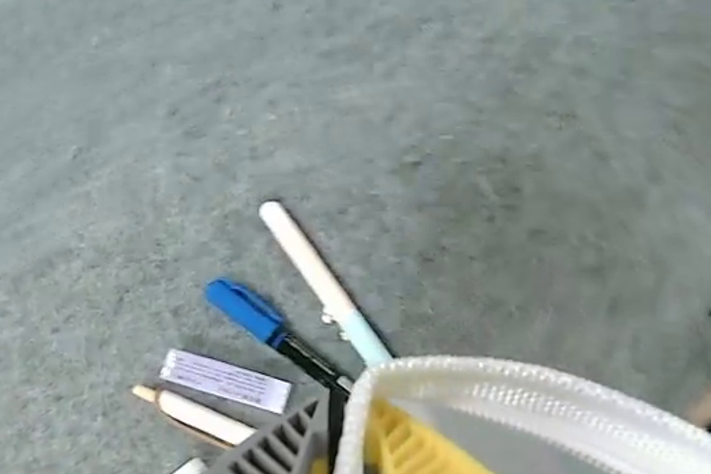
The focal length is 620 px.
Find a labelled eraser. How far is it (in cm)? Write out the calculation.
Location: (226, 382)
Edge pixels: (163, 362), (286, 399)
Apparent size = √((286 − 163)² + (399 − 362)²) = 128 px
Actual size ≈ 5.8 cm
Distance from the camera = focal length × actual size / apparent size = 620 × 5.8 / 128 = 28.1 cm
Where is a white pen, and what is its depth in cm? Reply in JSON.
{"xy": [311, 275], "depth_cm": 29.3}
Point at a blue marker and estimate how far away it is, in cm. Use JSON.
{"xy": [256, 316], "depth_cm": 28.3}
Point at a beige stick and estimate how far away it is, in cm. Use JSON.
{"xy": [188, 414], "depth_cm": 27.9}
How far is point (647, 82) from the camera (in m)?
0.312
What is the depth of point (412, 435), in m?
0.119
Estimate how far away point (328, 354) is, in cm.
29.4
